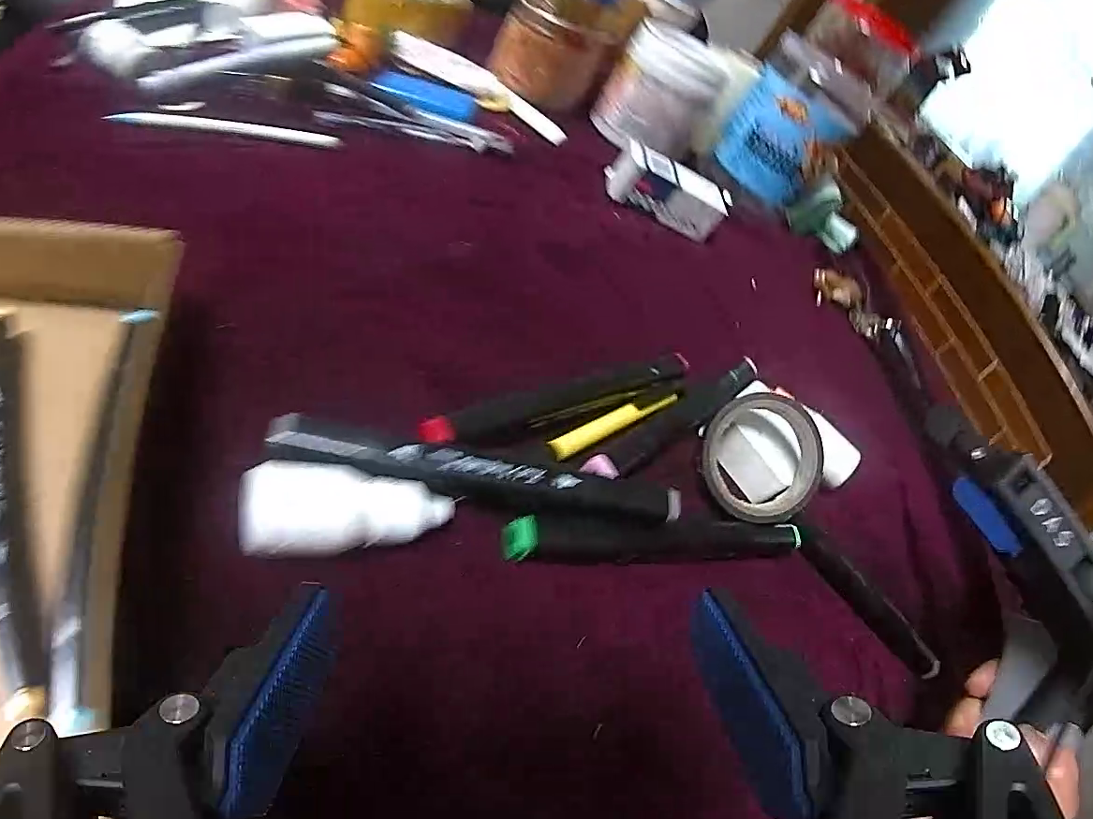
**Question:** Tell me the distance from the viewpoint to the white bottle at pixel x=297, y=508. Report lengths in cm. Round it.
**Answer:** 16

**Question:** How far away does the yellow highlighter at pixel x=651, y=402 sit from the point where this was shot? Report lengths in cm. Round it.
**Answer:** 26

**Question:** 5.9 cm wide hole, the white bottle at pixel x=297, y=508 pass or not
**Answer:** yes

